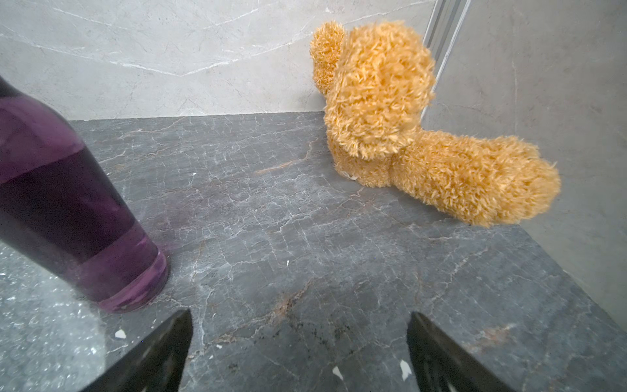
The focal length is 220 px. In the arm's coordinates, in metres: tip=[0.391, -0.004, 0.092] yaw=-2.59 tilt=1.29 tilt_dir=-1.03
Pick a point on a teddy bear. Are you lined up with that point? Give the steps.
Teddy bear: pixel (407, 129)
Going straight down, the gripper lands at: (301, 370)
Gap right in the picture ≈ 0.063 m
Gap up in the picture ≈ 0.093 m
Picture right, in the arm's axes = (cos(yaw), sin(yaw)) = (cos(-2.59), sin(-2.59)) = (-0.852, -0.524)
Picture up, in the arm's axes = (-sin(yaw), cos(yaw)) = (0.524, -0.852)
Move = gap right × picture right + gap up × picture up = 0.063 × (-0.852, -0.524) + 0.093 × (0.524, -0.852) = (-0.005, -0.112) m
New position = tip + move = (0.391, -0.004) + (-0.005, -0.112) = (0.386, -0.116) m
Length of the move = √((-0.005)² + (-0.112)²) = 0.112 m
Lined up (within 0.02 m)? 0.112 ≥ 0.02, so no
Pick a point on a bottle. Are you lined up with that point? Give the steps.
Bottle: pixel (67, 204)
Going straight down, the gripper lands at: (301, 370)
Gap right in the picture ≈ -0.121 m
Gap up in the picture ≈ 0.043 m
Picture right, in the arm's axes = (cos(yaw), sin(yaw)) = (cos(-2.59), sin(-2.59)) = (-0.852, -0.524)
Picture up, in the arm's axes = (-sin(yaw), cos(yaw)) = (0.524, -0.852)
Move = gap right × picture right + gap up × picture up = -0.121 × (-0.852, -0.524) + 0.043 × (0.524, -0.852) = (0.126, 0.027) m
New position = tip + move = (0.391, -0.004) + (0.126, 0.027) = (0.517, 0.023) m
Length of the move = √(0.126² + 0.027²) = 0.129 m
Lined up (within 0.02 m)? 0.129 ≥ 0.02, so no
